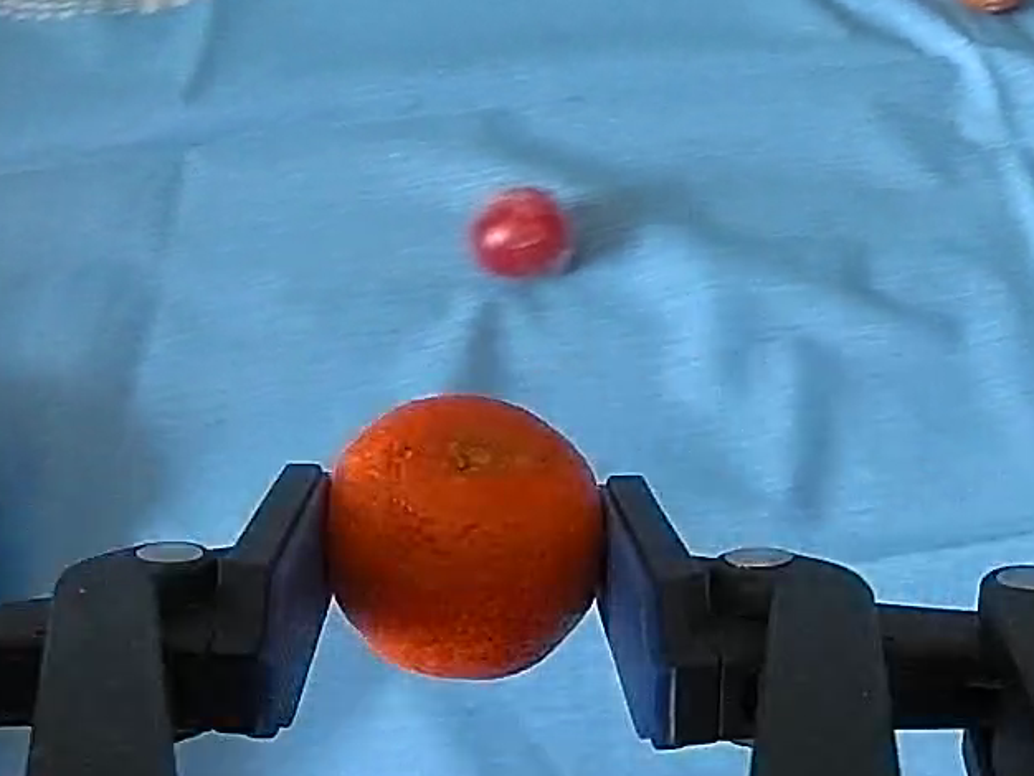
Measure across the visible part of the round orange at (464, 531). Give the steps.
Physical size: about 3.2 cm
Endpoints: (464, 395), (464, 679)
Size in pixels = 679 - 395 = 284 px
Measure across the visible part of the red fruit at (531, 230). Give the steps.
Physical size: about 3.4 cm
Endpoints: (469, 241), (570, 224)
Size in pixels = sqrt((570 - 469)^2 + (241 - 224)^2) = 102 px
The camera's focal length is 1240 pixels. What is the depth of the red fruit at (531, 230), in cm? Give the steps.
Depth = focal length * physical size / size in pixels = 1240 * 3.4 / 102 = 41.3 cm
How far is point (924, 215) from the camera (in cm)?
40.9
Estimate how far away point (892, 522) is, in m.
0.323
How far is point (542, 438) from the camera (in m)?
0.137
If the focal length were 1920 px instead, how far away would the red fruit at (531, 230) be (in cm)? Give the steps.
Depth = focal length * physical size / size in pixels = 1920 * 3.4 / 102 = 64.0 cm
